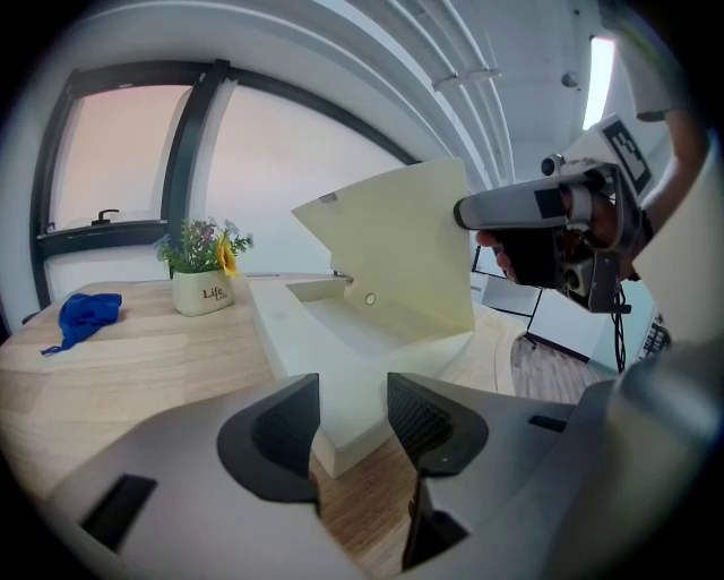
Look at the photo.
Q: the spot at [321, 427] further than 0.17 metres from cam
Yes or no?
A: no
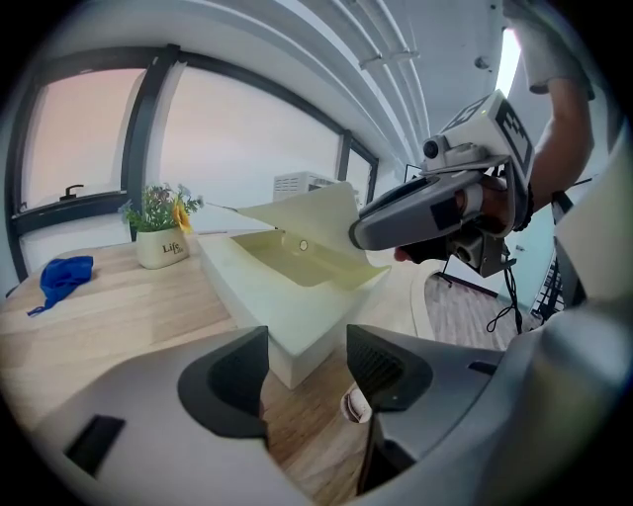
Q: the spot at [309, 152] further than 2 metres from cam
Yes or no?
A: no
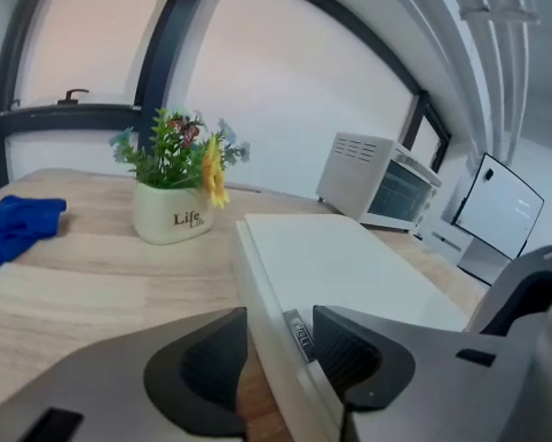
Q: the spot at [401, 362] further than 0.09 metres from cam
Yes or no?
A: no
